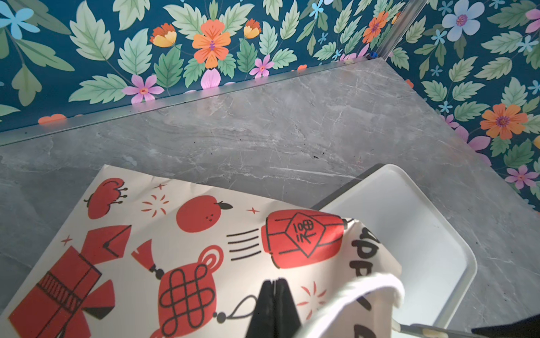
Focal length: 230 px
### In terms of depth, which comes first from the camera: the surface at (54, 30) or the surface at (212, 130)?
surface at (54, 30)

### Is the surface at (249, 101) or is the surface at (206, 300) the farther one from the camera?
surface at (249, 101)

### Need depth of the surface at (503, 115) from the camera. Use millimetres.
568

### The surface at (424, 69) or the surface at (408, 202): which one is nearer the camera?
surface at (408, 202)

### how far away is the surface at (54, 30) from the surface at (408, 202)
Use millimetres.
587

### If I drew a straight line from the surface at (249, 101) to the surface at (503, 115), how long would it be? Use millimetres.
654

